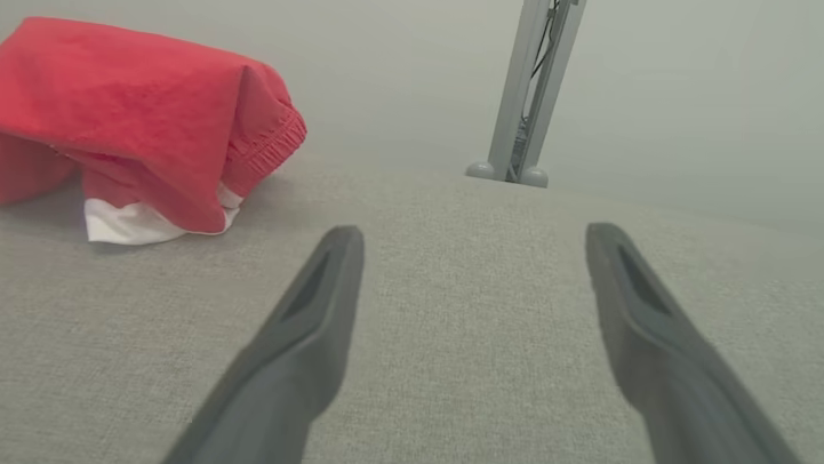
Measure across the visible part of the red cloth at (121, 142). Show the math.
True size: about 9.6 cm
Opposite edges: (113, 205), (137, 32)
Size in the image = sqrt((137 - 113)^2 + (205 - 32)^2) = 175 px
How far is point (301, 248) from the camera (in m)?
0.34
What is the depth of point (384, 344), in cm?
28.4
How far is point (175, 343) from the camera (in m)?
0.26
